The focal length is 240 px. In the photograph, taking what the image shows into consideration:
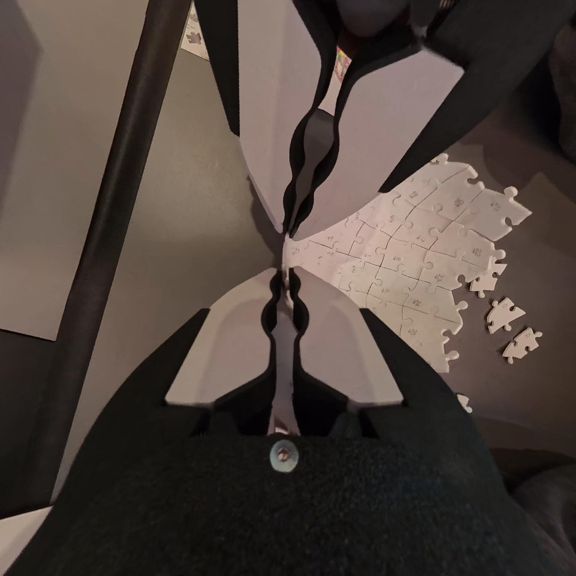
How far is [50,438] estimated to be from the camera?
0.179 meters

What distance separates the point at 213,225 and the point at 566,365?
14.96 inches

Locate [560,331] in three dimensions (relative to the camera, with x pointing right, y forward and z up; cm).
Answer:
(28.0, 24.9, -4.5)

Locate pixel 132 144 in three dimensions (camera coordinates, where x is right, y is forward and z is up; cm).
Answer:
(-10.8, 16.8, 9.9)

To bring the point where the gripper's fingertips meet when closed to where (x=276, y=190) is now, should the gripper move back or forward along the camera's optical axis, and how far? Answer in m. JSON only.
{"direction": "back", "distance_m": 0.036}

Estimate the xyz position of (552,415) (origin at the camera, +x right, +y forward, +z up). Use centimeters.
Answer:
(28.4, 25.9, -13.7)

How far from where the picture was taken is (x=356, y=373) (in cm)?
7.0

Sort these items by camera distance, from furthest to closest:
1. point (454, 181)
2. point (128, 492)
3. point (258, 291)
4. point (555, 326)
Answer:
point (555, 326) > point (454, 181) > point (258, 291) > point (128, 492)

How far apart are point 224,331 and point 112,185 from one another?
15.7 centimetres

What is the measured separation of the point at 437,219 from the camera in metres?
0.157

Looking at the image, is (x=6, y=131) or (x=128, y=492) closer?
(x=128, y=492)

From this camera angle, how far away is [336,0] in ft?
0.257

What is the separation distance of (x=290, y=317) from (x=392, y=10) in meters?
0.170

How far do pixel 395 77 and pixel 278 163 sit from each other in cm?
4.6

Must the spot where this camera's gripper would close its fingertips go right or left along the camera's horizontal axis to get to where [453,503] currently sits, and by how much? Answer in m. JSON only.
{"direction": "right", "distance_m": 0.031}

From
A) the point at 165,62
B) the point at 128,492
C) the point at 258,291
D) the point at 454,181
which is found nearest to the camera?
the point at 128,492

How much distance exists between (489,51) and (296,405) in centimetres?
22.0

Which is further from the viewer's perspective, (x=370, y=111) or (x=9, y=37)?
(x=9, y=37)

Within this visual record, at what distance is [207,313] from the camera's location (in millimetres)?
93

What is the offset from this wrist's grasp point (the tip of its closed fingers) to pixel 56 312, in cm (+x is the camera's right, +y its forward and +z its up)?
(-16.2, 2.8, -2.7)

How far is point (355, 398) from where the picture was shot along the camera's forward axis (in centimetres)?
6.4

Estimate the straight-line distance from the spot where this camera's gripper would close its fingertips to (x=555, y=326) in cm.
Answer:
29.8

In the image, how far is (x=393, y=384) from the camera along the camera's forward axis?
6.7 centimetres

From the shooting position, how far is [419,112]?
0.235ft

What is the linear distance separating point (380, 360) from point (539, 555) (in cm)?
4.3

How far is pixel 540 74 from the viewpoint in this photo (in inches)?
8.35

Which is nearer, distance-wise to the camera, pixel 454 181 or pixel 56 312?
pixel 454 181
